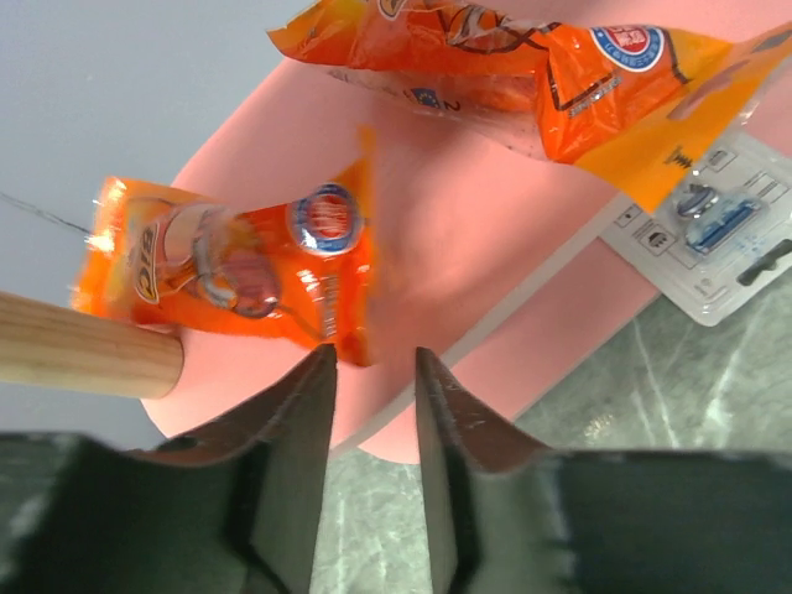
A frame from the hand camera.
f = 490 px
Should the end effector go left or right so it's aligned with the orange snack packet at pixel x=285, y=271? left
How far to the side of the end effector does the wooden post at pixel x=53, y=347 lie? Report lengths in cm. 11.3 cm to the left
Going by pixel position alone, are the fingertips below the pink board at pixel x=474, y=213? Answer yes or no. yes
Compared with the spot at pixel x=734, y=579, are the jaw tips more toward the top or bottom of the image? top
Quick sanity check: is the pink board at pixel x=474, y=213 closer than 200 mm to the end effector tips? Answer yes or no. yes
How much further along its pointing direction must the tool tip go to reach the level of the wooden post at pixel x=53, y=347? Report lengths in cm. about 1.1 cm
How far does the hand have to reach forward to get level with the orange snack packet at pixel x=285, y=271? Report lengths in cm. about 2.8 cm
